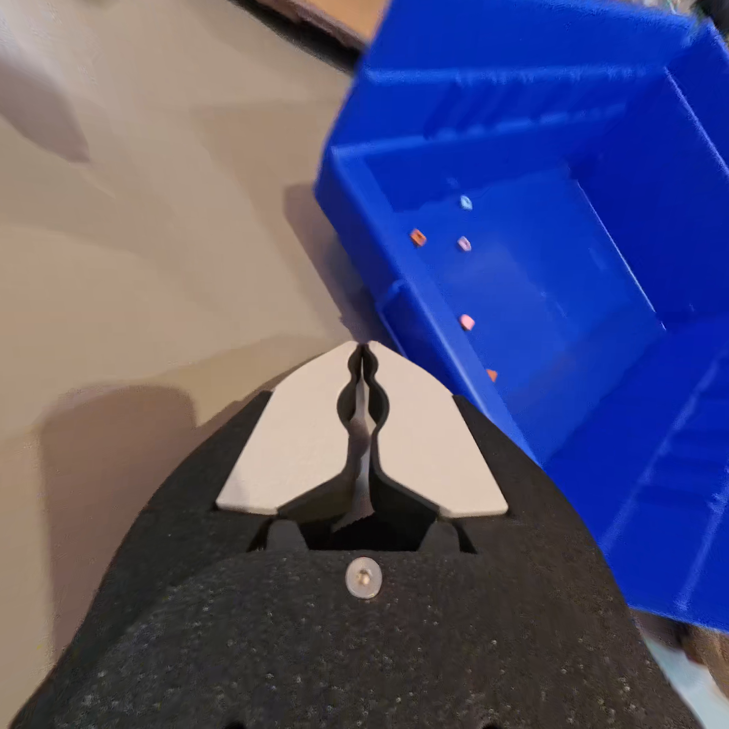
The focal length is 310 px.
the blue bin at (434, 327) depth estimate (mm) = 122
pixel (231, 396) depth estimate (mm) = 134
pixel (372, 235) z distance from camera (mm) = 125
distance camera to pixel (138, 131) (mm) = 146
lens-to-pixel (266, 130) distance (mm) = 174
pixel (34, 173) distance from viewpoint (mm) = 126
